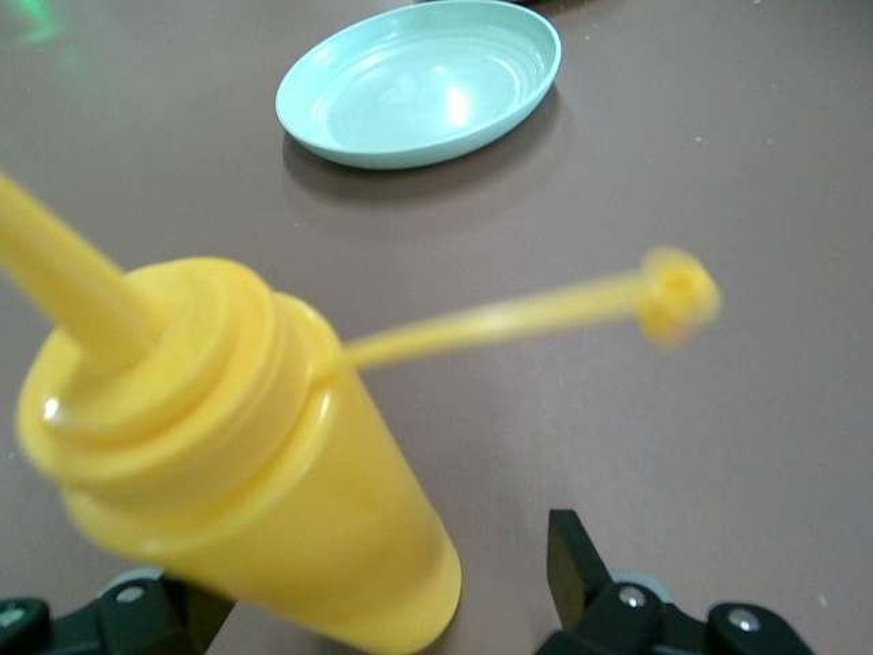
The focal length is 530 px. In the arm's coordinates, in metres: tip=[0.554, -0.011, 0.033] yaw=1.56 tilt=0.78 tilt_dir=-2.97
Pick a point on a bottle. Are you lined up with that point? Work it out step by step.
Bottle: at (244, 464)
Where the gripper would land if lowered straight down: (405, 521)
Offset right in the picture ≈ 0.004 m
Offset up in the picture ≈ -0.025 m (measured in the arm's xy plane; from this camera angle, the point appears above the landing spot)
Picture right, in the arm's axes = (cos(yaw), sin(yaw)) = (cos(1.56), sin(1.56)) = (0.011, 1.000)
Picture up, in the arm's axes = (-sin(yaw), cos(yaw)) = (-1.000, 0.011)
Move = offset right × picture right + offset up × picture up = 0.004 × (0.011, 1.000) + (-0.025) × (-1.000, 0.011) = (0.025, 0.004) m
Target = tip + move = (0.554, -0.011) + (0.025, 0.004) = (0.579, -0.007) m
Distance to move = √(0.025² + 0.004²) = 0.025 m
Lined up (within 0.02 m)? 0.025 ≥ 0.02, so no
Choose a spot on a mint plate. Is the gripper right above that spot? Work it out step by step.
Mint plate: at (422, 82)
Where the gripper would land if lowered straight down: (405, 521)
Offset right in the picture ≈ -0.002 m
Offset up in the picture ≈ 0.324 m
Picture right, in the arm's axes = (cos(yaw), sin(yaw)) = (cos(1.56), sin(1.56)) = (0.011, 1.000)
Picture up, in the arm's axes = (-sin(yaw), cos(yaw)) = (-1.000, 0.011)
Move = offset right × picture right + offset up × picture up = -0.002 × (0.011, 1.000) + 0.324 × (-1.000, 0.011) = (-0.324, 0.002) m
Target = tip + move = (0.554, -0.011) + (-0.324, 0.002) = (0.230, -0.009) m
Distance to move = √((-0.324)² + 0.002²) = 0.324 m
Lined up (within 0.02 m)? 0.324 ≥ 0.02, so no
